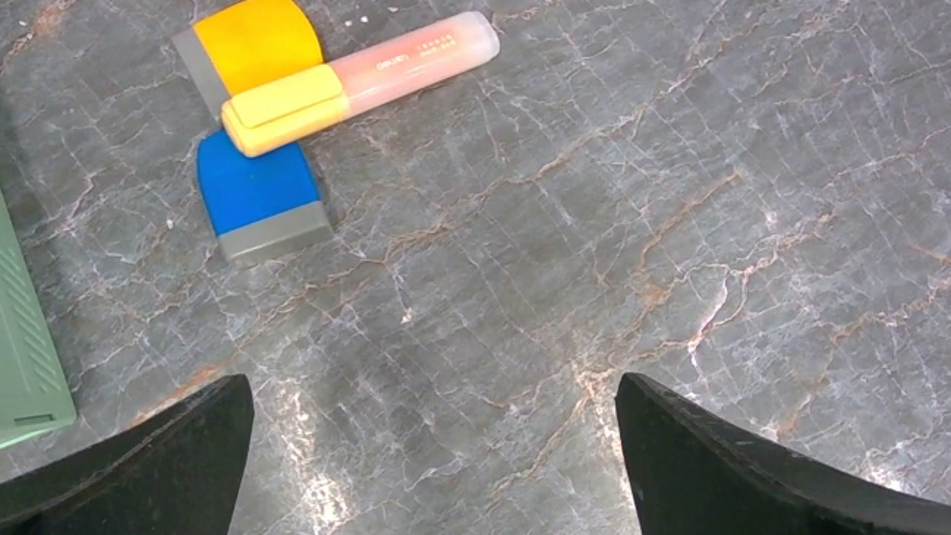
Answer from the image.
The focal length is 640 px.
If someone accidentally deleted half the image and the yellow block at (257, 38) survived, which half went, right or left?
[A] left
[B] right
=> [B]
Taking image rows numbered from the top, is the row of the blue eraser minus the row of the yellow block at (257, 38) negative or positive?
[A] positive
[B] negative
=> [A]
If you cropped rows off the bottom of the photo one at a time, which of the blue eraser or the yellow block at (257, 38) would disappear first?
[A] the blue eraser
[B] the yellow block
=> [A]
